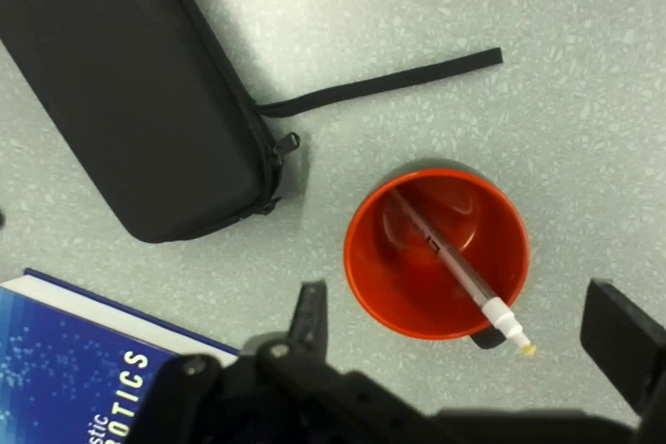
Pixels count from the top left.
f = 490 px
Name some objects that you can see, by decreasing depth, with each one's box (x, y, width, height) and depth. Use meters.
1. orange cup: [344, 161, 185, 179], 0.294 m
2. white marker pen: [391, 188, 145, 167], 0.229 m

